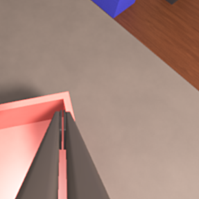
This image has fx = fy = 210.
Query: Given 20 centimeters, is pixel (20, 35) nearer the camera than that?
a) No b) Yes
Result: a
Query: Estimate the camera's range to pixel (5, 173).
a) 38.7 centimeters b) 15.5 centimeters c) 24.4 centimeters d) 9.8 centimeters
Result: c
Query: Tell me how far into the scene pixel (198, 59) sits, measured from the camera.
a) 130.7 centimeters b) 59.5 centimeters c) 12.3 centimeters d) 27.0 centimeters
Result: a
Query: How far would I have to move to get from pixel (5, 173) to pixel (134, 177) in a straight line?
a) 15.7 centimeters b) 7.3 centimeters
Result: a
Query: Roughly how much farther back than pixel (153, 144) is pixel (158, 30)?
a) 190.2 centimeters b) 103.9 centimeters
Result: b
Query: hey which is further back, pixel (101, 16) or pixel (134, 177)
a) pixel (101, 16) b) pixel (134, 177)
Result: a
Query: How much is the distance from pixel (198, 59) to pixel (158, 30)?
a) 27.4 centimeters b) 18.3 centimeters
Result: a
